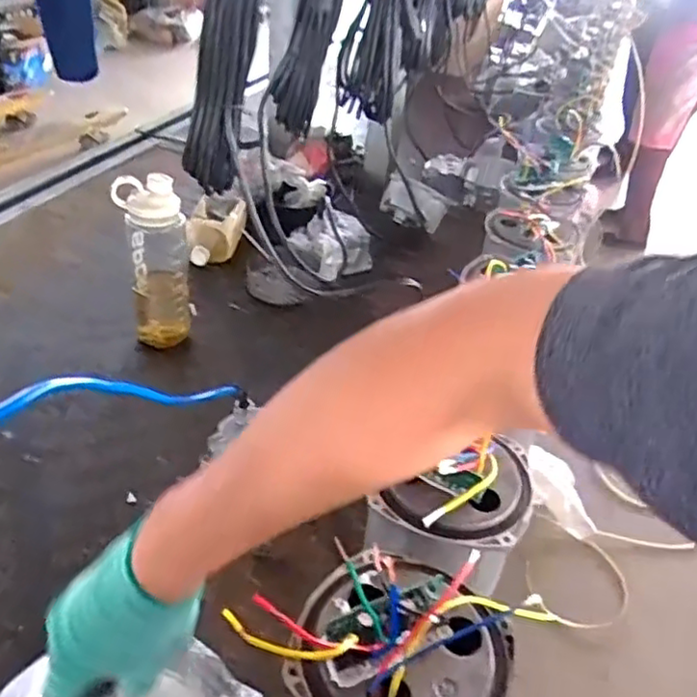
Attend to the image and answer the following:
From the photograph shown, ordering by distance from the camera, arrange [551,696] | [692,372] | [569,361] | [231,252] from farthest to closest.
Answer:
[551,696] > [231,252] > [569,361] > [692,372]

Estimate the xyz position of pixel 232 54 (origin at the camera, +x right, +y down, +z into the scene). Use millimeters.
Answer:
(-119, -303, 686)

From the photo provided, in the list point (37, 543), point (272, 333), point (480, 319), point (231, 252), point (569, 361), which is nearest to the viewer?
point (569, 361)

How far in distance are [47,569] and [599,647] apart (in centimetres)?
147.1

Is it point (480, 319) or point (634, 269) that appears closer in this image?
point (634, 269)

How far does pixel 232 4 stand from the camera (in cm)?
64.6

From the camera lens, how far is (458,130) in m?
1.746

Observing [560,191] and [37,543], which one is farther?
[560,191]

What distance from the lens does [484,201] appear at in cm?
147.4

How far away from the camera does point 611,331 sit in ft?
0.969

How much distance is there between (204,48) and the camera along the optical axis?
2.230 feet

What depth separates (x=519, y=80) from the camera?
1941 millimetres

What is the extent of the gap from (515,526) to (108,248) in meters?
1.076

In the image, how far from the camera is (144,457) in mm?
845

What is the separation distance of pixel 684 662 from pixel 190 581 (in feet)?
5.579

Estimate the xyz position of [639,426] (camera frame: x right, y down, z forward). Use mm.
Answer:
(121, 33, 276)

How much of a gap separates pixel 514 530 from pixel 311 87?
66.8 cm

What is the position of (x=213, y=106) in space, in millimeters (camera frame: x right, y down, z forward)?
(-144, -257, 709)

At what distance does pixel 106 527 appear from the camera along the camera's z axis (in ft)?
2.481

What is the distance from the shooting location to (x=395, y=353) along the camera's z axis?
1.198 ft

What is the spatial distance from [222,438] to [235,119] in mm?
362

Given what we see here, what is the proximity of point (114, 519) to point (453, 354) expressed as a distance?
0.560 metres

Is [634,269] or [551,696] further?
[551,696]
